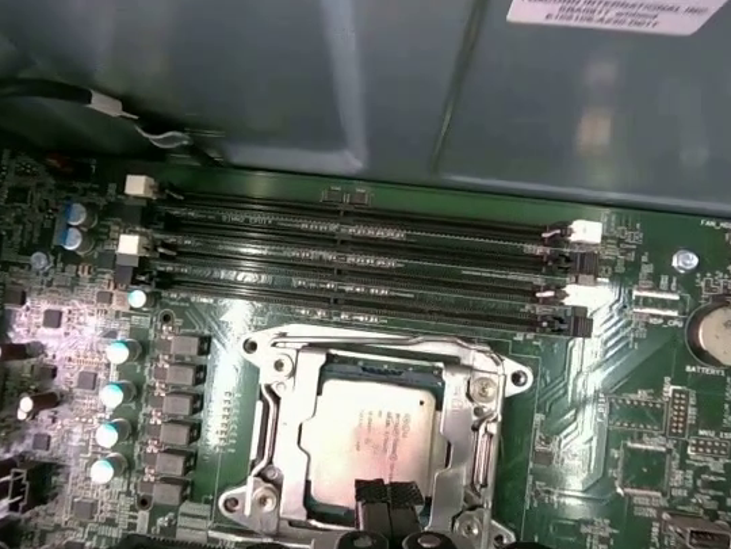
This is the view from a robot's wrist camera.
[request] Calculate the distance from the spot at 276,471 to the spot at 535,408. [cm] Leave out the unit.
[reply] 9.1
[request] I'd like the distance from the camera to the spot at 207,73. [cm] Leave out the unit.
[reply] 13.0
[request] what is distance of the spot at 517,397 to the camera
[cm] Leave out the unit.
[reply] 18.4
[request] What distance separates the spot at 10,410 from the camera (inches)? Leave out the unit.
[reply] 7.5
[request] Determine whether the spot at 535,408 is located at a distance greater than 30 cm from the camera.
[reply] No
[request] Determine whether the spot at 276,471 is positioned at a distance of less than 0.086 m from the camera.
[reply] No
